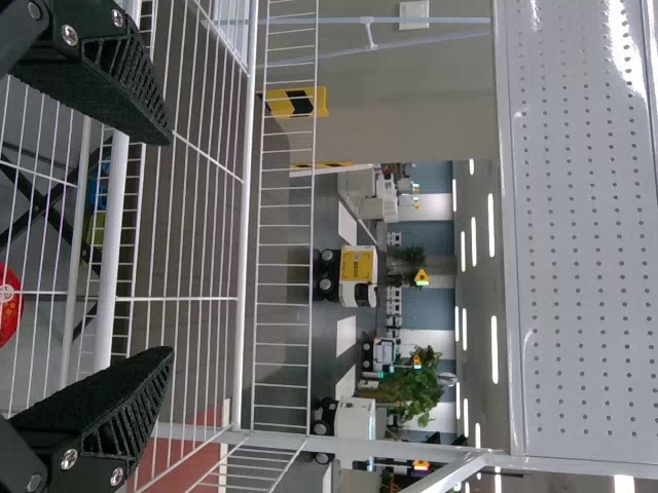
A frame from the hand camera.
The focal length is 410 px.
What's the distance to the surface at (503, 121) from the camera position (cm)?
About 51.8 cm.
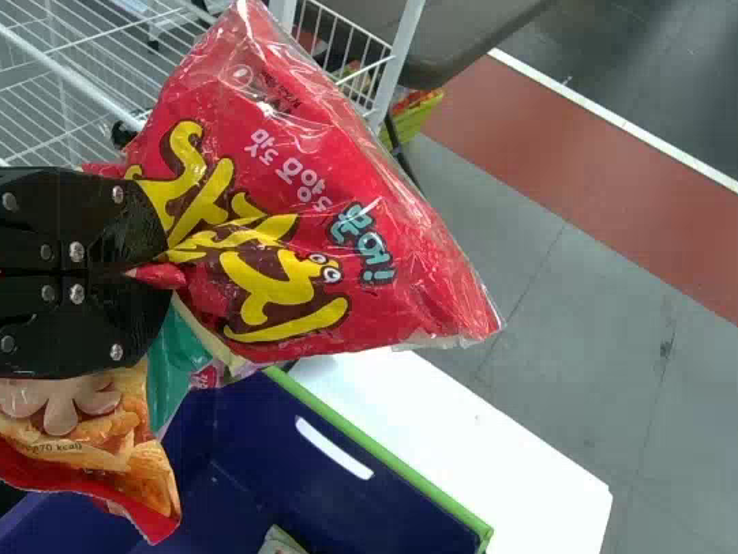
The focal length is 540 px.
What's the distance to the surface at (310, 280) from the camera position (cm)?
About 16.9 cm.
